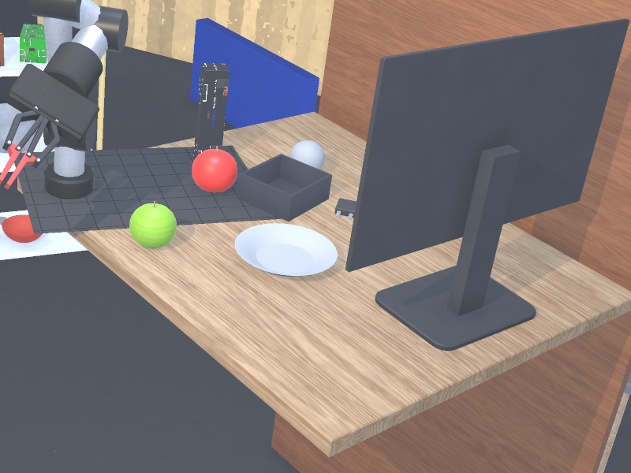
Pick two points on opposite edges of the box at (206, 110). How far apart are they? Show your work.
True size ≈ 5.0 cm
Endpoints: (197, 110), (224, 112)
Size in pixels = √((224 - 197)² + (112 - 110)²) = 27 px
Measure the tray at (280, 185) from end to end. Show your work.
True size ≈ 14.6 cm
Endpoints: (245, 171), (321, 202)
Size in pixels = √((321 - 245)² + (202 - 171)²) = 82 px
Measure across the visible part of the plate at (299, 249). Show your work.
True size ≈ 16.5 cm
Endpoints: (236, 249), (336, 249)
Size in pixels = 336 - 236 = 100 px
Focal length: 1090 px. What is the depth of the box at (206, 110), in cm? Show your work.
Distance = focal length · true size / size in pixels = 1090 · 5.0 / 27 = 201.9 cm
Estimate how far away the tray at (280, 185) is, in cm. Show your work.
Distance = focal length · true size / size in pixels = 1090 · 14.6 / 82 = 194.1 cm
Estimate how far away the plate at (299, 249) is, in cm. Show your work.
Distance = focal length · true size / size in pixels = 1090 · 16.5 / 100 = 179.8 cm
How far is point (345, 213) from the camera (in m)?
1.927
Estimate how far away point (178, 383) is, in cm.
298.9
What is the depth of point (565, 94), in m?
1.625
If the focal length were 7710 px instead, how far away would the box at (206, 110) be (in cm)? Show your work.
Distance = focal length · true size / size in pixels = 7710 · 5.0 / 27 = 1427.8 cm
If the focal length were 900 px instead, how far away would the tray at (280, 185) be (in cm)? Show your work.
Distance = focal length · true size / size in pixels = 900 · 14.6 / 82 = 160.2 cm
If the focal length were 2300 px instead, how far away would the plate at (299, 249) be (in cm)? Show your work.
Distance = focal length · true size / size in pixels = 2300 · 16.5 / 100 = 379.5 cm
